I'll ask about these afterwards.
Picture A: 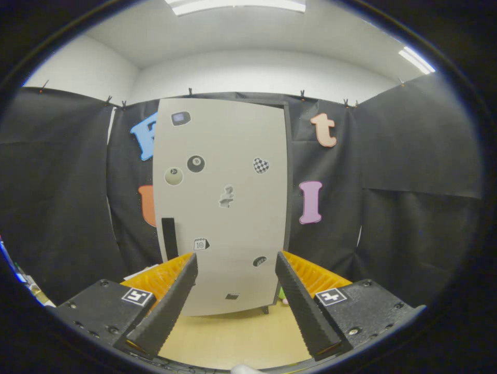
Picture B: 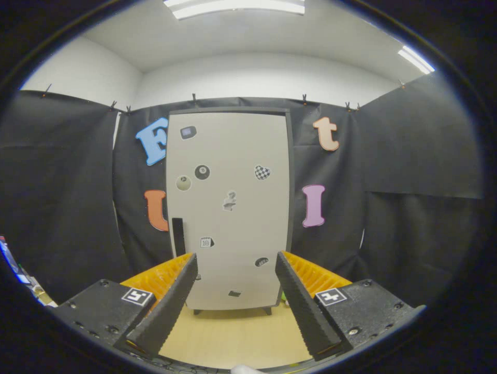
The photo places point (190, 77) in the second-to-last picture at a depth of 112.6 cm.
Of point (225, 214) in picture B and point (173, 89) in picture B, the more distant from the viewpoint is point (173, 89) in picture B.
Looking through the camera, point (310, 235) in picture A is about 108.4 cm away.
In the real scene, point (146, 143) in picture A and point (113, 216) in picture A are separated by 64.3 cm, point to point.
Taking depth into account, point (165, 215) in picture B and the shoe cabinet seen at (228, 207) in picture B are 75.3 cm apart.
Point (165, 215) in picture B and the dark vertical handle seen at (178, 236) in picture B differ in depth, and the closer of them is the dark vertical handle seen at (178, 236) in picture B.
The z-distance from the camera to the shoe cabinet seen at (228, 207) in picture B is 48.0 cm.
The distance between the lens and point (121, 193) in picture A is 92.7 cm.
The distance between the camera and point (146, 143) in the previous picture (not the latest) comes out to 95.2 cm.
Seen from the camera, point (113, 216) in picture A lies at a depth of 91.7 cm.
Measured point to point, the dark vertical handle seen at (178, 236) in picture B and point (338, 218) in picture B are 106.4 cm apart.
